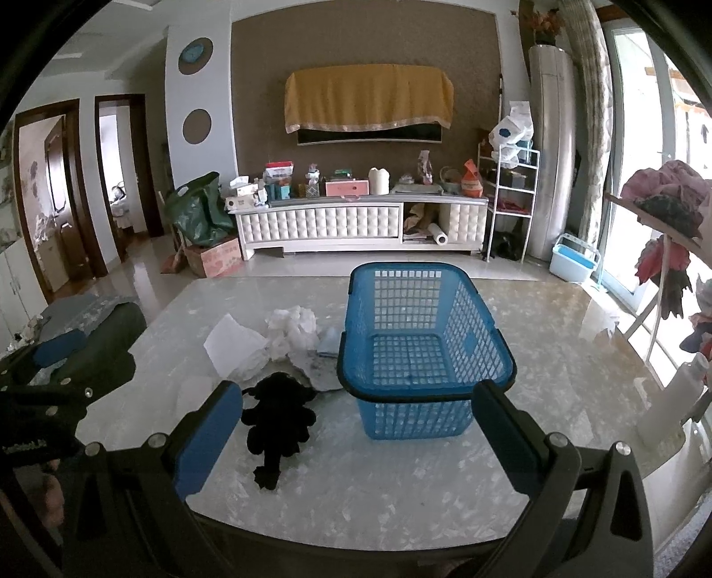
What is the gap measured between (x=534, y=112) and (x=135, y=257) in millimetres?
3726

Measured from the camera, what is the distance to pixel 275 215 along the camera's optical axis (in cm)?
160.5

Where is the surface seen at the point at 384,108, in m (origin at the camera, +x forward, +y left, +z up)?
(1.419, -0.176, 1.266)

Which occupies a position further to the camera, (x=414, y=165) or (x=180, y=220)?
(x=414, y=165)

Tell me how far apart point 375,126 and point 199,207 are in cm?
121.7

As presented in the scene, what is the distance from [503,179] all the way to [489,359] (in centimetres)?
152.2

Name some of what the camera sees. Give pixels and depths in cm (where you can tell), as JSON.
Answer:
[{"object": "tall glass balcony door", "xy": [642, 111]}, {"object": "glossy pale marble-patterned table", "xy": [401, 498], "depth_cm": 23.7}]

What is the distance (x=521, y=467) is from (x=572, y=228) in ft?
7.047

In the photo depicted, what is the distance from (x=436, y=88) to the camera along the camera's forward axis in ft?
4.245

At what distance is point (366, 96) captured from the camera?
1378mm

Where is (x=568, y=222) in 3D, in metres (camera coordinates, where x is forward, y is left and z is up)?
(1.485, -1.543, 0.598)

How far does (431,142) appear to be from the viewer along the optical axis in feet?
5.053

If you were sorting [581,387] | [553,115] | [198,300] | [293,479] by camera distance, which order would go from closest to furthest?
[293,479]
[581,387]
[198,300]
[553,115]

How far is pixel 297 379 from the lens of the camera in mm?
385

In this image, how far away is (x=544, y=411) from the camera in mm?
306

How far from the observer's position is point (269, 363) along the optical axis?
0.420 m

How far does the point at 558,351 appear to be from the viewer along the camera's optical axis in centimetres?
40.0

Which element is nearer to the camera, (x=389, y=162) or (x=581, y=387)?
(x=581, y=387)
